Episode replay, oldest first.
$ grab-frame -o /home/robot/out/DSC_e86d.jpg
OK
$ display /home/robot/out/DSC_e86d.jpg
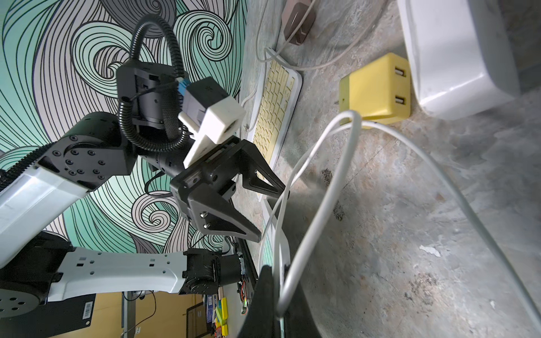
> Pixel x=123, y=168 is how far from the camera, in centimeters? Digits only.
23.6
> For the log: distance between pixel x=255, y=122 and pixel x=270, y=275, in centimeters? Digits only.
35.2
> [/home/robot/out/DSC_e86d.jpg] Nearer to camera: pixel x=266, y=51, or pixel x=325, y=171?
pixel x=325, y=171
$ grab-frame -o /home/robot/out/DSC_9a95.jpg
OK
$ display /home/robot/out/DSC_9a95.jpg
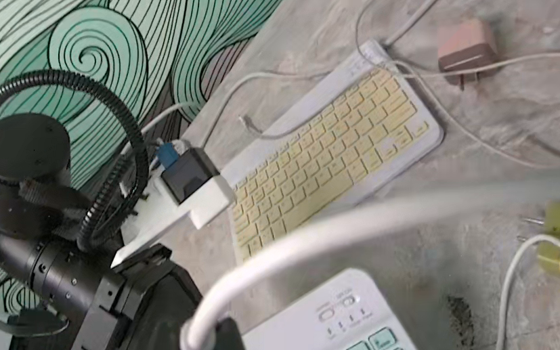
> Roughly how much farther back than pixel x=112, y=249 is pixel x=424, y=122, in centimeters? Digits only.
10.6
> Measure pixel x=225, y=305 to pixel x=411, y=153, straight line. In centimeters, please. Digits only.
36.7
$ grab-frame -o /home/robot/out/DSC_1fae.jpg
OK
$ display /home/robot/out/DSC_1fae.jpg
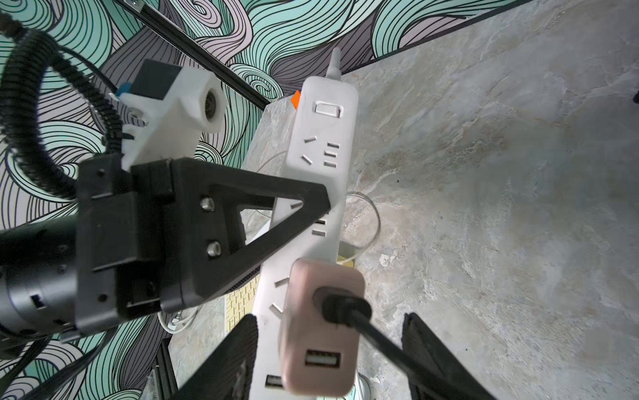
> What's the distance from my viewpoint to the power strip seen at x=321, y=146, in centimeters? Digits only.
14.6
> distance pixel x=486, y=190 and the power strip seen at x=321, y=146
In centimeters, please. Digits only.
17.5
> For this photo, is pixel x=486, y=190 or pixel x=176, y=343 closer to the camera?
pixel x=486, y=190
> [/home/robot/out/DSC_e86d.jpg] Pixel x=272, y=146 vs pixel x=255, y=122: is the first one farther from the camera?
No.
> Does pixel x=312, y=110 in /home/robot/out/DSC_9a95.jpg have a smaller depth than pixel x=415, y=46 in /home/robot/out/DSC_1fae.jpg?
No.
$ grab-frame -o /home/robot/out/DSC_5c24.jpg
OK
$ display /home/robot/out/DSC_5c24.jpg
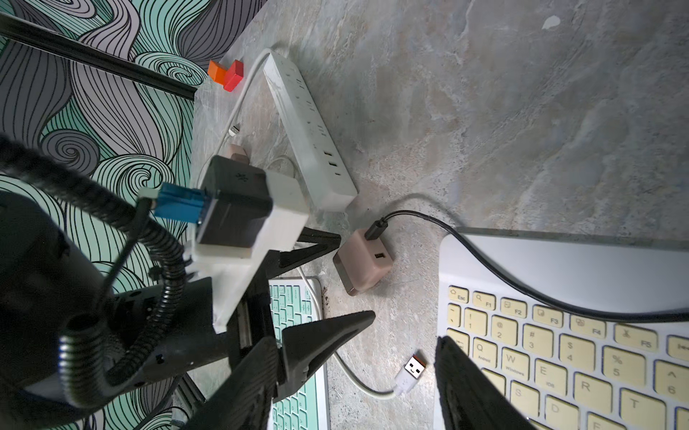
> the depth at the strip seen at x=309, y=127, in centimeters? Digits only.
26.0
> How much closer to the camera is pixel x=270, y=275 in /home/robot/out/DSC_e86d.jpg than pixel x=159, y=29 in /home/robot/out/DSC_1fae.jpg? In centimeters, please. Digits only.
48.5
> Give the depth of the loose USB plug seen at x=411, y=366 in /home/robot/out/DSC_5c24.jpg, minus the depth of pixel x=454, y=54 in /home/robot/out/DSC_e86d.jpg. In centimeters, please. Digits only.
12.2
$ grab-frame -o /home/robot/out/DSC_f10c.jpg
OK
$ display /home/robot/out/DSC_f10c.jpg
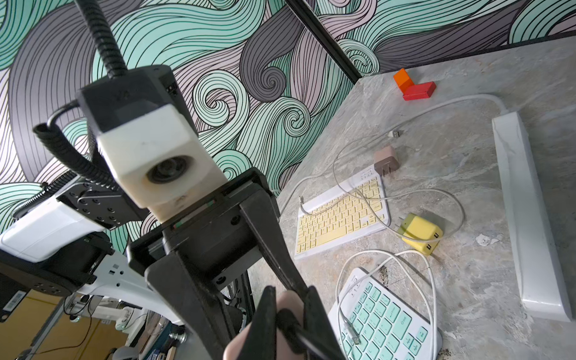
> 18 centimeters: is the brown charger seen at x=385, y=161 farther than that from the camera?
Yes.
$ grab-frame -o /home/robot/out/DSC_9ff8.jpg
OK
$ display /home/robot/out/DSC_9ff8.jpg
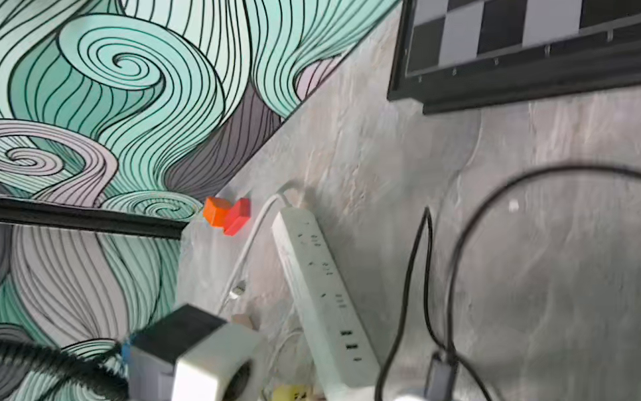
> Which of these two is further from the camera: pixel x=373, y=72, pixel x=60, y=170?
pixel x=60, y=170
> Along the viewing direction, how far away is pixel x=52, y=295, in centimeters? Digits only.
95.2
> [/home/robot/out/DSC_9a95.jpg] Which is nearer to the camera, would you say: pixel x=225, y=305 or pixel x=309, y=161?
pixel x=225, y=305
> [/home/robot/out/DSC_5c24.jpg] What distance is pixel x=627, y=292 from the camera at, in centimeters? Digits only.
12.4
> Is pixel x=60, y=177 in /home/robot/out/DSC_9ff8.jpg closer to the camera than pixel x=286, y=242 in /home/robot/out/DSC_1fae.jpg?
No.
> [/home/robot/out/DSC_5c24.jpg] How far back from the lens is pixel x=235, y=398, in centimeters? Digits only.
6.9
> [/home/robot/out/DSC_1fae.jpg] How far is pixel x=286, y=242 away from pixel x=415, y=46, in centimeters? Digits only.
36.7
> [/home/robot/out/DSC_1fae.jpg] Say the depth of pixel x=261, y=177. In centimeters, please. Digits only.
12.7
